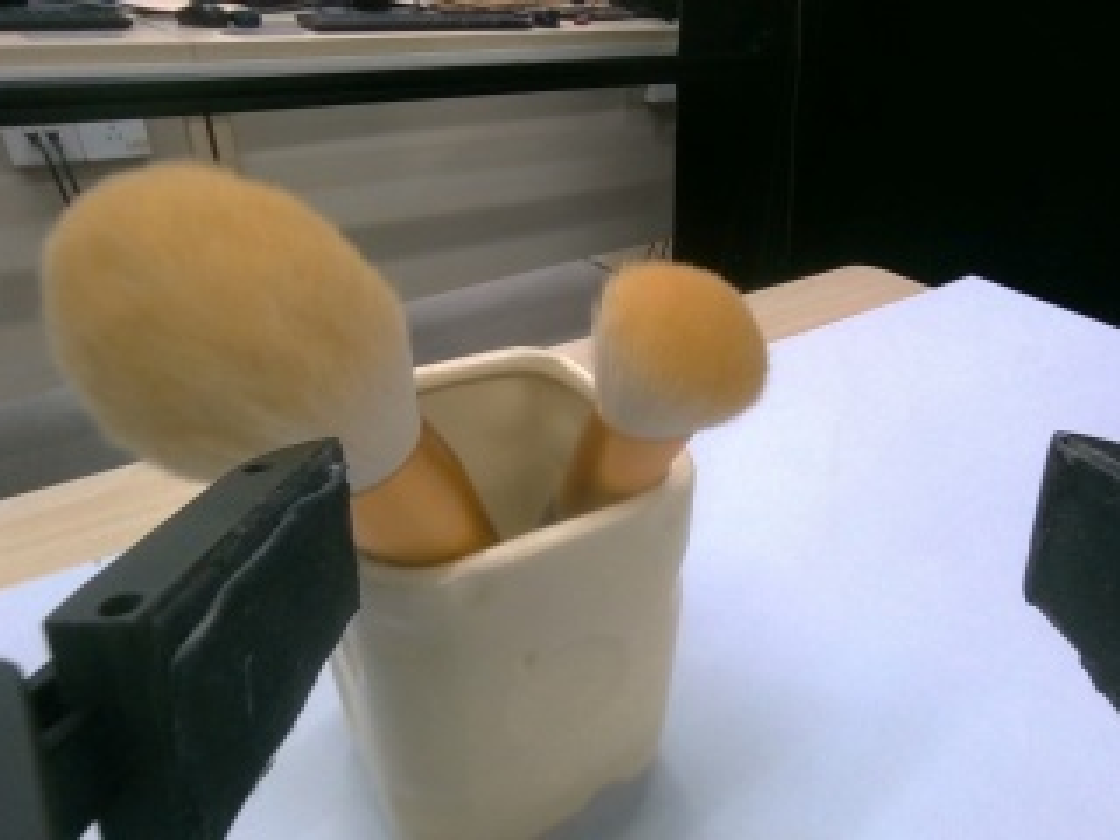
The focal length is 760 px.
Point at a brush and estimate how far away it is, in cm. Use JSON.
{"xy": [680, 341], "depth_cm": 12.5}
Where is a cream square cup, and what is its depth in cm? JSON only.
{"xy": [505, 652], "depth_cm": 16.1}
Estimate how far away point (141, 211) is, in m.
0.10
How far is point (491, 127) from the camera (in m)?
1.50
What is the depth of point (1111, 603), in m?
0.08
